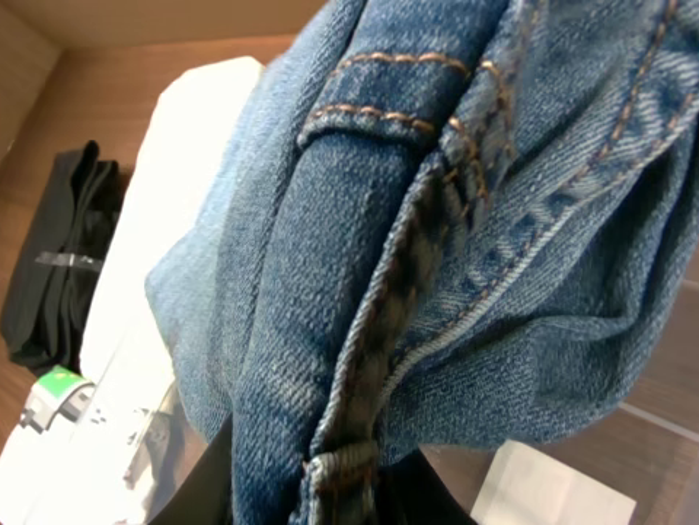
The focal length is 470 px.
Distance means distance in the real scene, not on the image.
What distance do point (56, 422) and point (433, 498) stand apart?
442 millimetres

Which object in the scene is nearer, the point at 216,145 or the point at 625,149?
the point at 625,149

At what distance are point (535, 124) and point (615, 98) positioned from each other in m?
0.013

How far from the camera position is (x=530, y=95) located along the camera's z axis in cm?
7.7

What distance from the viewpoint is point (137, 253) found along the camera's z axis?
0.422 meters

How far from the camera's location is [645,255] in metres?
0.093

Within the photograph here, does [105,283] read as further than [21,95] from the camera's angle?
No

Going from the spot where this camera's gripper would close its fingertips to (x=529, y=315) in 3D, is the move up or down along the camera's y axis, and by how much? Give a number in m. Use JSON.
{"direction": "up", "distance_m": 0.024}

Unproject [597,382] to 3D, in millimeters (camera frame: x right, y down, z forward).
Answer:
(51, 25, 100)

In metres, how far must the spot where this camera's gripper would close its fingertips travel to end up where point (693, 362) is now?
0.238

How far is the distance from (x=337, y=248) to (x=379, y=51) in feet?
0.102

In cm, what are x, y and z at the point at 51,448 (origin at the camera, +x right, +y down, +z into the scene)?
(-26.1, 16.2, 39.5)

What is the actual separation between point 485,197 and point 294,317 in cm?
3.4

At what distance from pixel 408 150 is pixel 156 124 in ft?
1.592

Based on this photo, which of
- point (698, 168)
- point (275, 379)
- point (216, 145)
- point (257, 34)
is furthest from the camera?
point (257, 34)

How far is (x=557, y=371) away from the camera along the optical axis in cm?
10.0

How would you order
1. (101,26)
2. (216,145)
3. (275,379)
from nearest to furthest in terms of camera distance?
(275,379) < (216,145) < (101,26)

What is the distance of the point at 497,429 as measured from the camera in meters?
0.097

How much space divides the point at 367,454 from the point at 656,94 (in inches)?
2.78

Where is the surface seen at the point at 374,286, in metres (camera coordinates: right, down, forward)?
(0.003, 0.003, 0.066)

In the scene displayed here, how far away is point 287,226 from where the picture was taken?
0.072 meters

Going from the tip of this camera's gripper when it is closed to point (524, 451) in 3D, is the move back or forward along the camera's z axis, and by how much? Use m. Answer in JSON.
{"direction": "forward", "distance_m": 0.170}

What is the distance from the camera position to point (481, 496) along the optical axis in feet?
0.875

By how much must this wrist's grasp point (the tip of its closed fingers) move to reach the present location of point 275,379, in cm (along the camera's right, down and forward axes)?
(-0.4, -1.8, -2.8)

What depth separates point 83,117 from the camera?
0.659 meters

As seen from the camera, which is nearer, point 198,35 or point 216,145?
point 216,145

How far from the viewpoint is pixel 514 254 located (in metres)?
0.079
